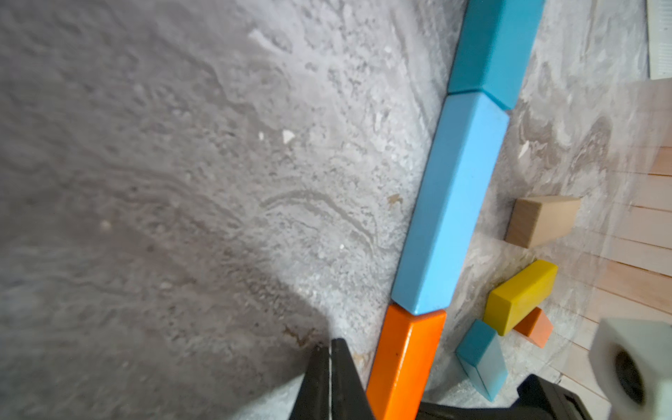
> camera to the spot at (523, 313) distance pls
187 mm
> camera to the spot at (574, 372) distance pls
548 mm
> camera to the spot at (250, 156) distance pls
62 mm
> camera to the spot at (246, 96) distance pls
58 mm
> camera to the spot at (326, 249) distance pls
84 mm
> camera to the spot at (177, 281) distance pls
59 mm
